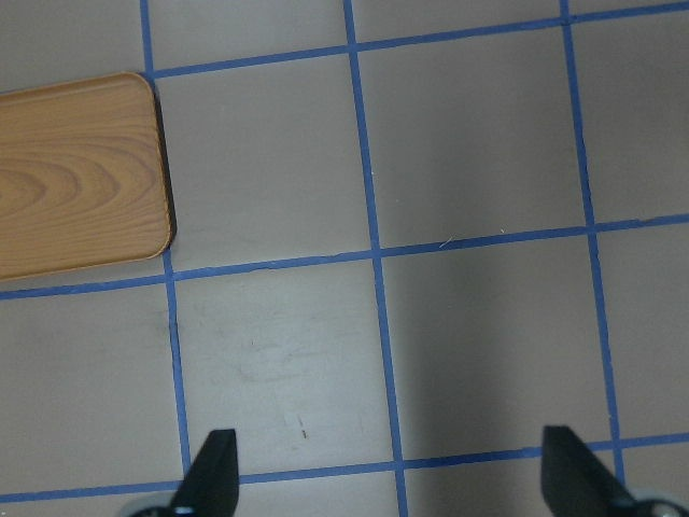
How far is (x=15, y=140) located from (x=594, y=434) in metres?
0.749

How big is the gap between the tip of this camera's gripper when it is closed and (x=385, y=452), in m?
0.432

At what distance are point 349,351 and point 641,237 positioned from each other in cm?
35.0

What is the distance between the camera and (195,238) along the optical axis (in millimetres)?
578

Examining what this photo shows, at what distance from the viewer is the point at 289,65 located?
579 mm

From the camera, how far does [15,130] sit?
591mm

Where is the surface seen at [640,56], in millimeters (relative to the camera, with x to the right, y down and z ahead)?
(328, -227, 559)

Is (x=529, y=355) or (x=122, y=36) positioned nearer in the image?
(x=529, y=355)

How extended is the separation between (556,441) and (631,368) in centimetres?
48.9

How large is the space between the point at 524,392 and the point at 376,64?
0.409 metres

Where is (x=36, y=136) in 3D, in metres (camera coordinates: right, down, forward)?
(-0.372, -0.144, 0.589)

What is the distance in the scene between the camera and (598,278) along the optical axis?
554 millimetres

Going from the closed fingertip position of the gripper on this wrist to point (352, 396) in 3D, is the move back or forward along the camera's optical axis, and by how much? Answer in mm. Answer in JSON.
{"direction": "forward", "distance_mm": 403}

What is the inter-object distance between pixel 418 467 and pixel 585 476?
475mm

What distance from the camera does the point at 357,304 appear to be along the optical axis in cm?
56.7

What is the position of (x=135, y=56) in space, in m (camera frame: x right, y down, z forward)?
(-0.254, -0.238, 0.589)

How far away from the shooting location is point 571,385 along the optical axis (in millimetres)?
552

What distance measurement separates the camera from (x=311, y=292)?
570 mm

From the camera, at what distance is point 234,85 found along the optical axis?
0.582 m

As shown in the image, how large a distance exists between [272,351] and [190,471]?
1.491 feet

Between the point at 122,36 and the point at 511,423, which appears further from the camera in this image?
the point at 122,36

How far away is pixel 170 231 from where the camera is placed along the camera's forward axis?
1.878 feet

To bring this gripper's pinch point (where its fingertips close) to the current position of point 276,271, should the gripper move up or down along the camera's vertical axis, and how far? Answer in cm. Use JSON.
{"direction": "up", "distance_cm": 4.2}

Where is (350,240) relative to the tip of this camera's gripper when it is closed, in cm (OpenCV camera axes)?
(-1.0, -7.8, 40.9)
